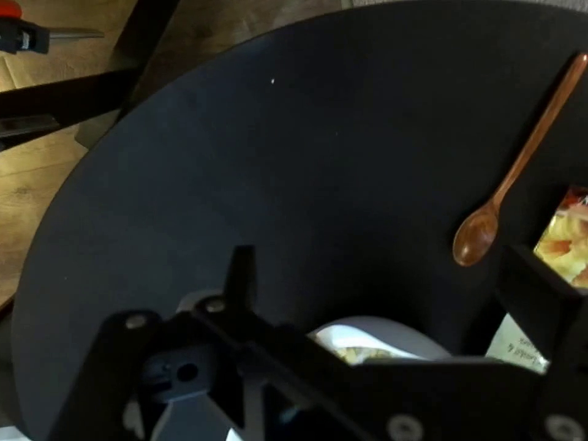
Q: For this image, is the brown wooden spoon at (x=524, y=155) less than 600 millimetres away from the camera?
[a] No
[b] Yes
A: [b] Yes
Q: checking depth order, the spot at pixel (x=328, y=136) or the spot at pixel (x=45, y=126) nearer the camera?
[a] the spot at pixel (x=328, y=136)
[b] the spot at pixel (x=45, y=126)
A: [a] the spot at pixel (x=328, y=136)
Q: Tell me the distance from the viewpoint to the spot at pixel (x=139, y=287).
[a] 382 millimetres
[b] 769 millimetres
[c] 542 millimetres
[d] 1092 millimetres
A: [c] 542 millimetres
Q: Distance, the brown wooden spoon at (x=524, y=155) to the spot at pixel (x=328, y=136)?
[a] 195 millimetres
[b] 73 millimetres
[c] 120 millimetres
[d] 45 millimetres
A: [a] 195 millimetres
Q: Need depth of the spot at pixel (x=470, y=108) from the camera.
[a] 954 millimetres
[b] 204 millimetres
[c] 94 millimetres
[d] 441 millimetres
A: [d] 441 millimetres
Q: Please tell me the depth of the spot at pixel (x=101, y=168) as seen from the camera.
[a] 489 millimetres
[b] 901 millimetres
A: [a] 489 millimetres
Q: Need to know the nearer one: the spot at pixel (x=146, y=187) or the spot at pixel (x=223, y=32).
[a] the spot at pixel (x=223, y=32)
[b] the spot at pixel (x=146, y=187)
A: [b] the spot at pixel (x=146, y=187)
